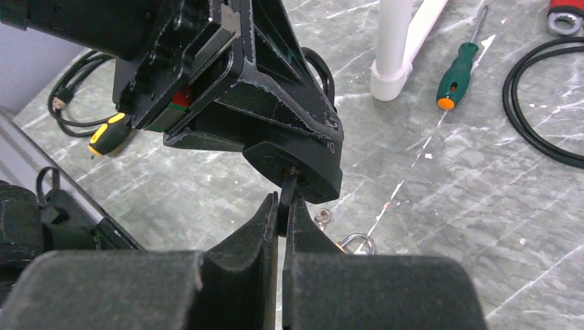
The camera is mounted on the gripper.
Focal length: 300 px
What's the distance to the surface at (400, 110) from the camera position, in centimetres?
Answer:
33 centimetres
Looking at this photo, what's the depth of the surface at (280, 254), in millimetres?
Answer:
76 millimetres
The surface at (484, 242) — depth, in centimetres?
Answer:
27 centimetres
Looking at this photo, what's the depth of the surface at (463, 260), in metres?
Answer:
0.27 metres
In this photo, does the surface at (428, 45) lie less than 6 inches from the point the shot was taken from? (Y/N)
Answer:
N
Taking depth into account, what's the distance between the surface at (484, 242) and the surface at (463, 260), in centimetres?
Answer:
3 centimetres
